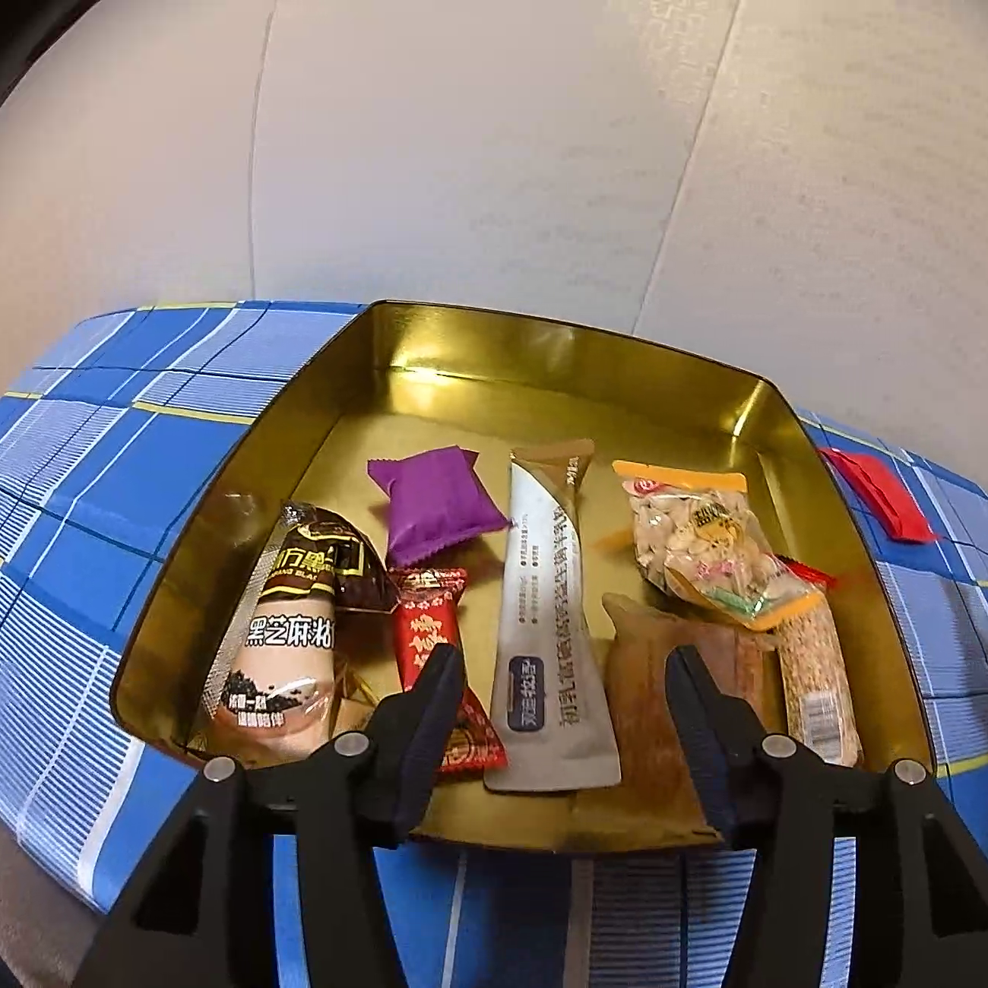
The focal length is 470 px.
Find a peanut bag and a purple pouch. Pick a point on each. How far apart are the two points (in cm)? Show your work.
Peanut bag: pixel (700, 539), depth ≈ 19.5 cm
Purple pouch: pixel (435, 501), depth ≈ 19.1 cm
Gap in the image plane ≈ 11.4 cm
Depth gap = 19.5 - 19.1 = 0.4 cm
Total distance = sqrt(gap in the image plane^2 + depth gap^2) = sqrt(11.4^2 + 0.4^2) = 11.4 cm
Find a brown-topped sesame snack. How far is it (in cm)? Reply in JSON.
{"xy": [301, 608], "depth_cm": 13.3}
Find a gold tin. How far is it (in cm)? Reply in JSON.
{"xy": [567, 356], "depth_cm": 29.2}
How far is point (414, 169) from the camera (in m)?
0.29
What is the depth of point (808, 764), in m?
0.07
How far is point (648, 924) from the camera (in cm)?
11.4
